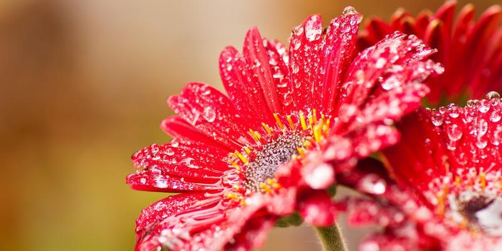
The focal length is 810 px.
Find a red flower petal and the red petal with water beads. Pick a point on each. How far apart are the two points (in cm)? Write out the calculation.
Red flower petal: pixel (337, 58), depth ≈ 15.5 cm
Red petal with water beads: pixel (178, 167), depth ≈ 16.5 cm
Gap in the image plane ≈ 3.8 cm
Depth gap = 16.5 − 15.5 = 1.0 cm
Straight-line distance = √(gap in the image plane² + depth gap²) = √(3.8² + 1.0²) = 3.9 cm
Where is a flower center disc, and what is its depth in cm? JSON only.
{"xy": [272, 159], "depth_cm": 17.4}
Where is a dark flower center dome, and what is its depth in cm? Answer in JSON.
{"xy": [276, 149], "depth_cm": 17.5}
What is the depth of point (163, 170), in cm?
16.3
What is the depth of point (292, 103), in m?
0.172
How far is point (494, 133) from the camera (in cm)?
14.3
